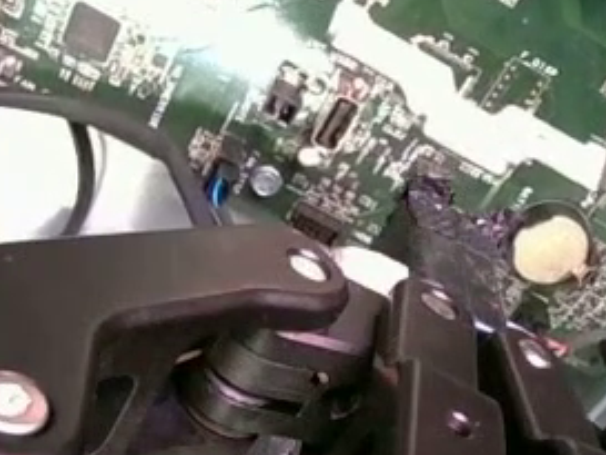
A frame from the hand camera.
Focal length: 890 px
I'm checking: the round coin battery at x=551, y=245 further than 39 centimetres from the camera? Answer yes or no.
no
Relative to the camera, is the surface at x=436, y=227 farther off than the surface at x=513, y=398? Answer yes or no.
yes
what's the real distance the round coin battery at x=551, y=245 to the surface at x=194, y=27
Measure in cm. Round it. Reply in plain English.
The straight-line distance between the round coin battery at x=551, y=245 and the surface at x=194, y=27 is 10 centimetres.
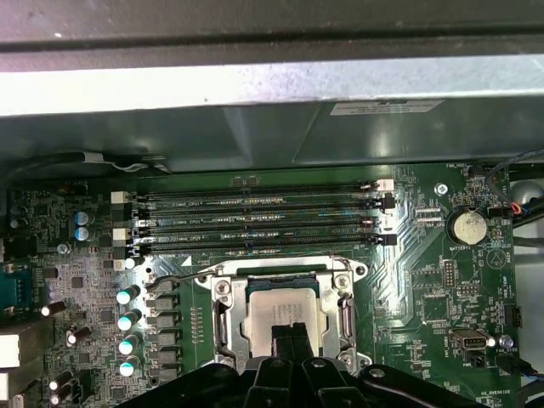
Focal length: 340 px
I'm checking: the surface at x=85, y=133 further than 5 centimetres from the camera? Answer yes or no.
yes
what's the real distance the surface at x=225, y=338 to the surface at x=346, y=158
Measure in cm. Round it. Reply in plain English.
The straight-line distance between the surface at x=225, y=338 and the surface at x=346, y=158 is 12 centimetres.
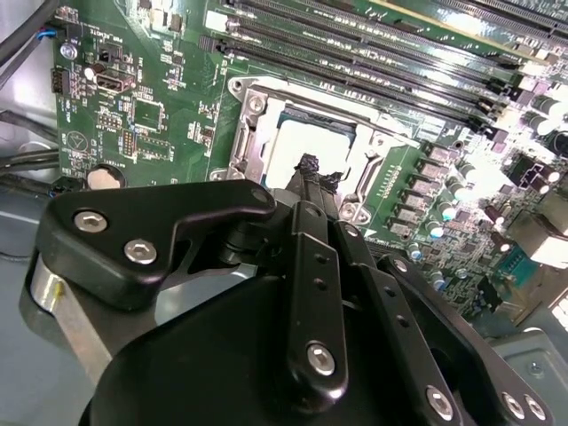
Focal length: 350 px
I'm checking: the chip at x=306, y=146 further than 26 centimetres from the camera? Answer yes or no.
no
what's the real distance the chip at x=306, y=146 to the surface at x=65, y=53
Measure in cm. Round it. Reply in plain English.
The straight-line distance between the chip at x=306, y=146 and the surface at x=65, y=53 is 13 centimetres.
